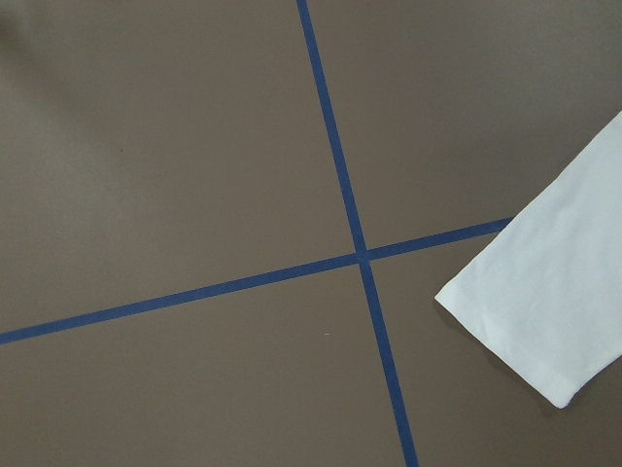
Identify whichever of point [39, 81] and point [447, 186] lies farther from the camera. Answer: point [39, 81]
is the camera less than 600 mm away from point [482, 221] Answer: yes
Point [477, 198] to point [39, 81], how far in mm? Answer: 480
how far is point [482, 221] from point [346, 343] in real life
Give it in mm. Answer: 165
